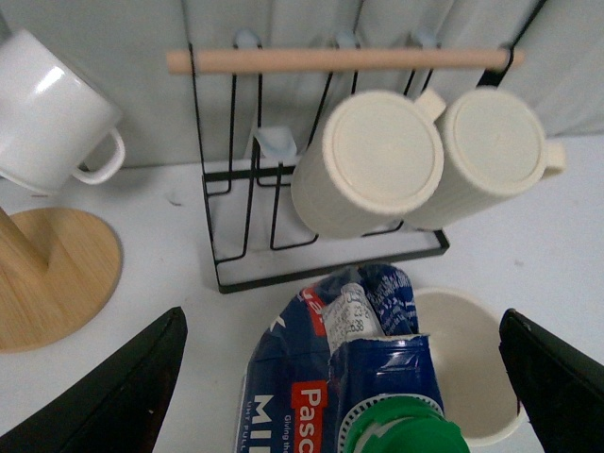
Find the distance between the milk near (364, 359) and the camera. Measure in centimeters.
9.5

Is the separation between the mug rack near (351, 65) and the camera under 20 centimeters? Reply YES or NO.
NO.

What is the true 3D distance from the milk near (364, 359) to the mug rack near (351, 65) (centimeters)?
20.1

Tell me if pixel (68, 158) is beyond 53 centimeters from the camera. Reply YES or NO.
NO.

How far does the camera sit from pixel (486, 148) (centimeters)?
23.2

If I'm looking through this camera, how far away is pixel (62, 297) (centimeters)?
28.6

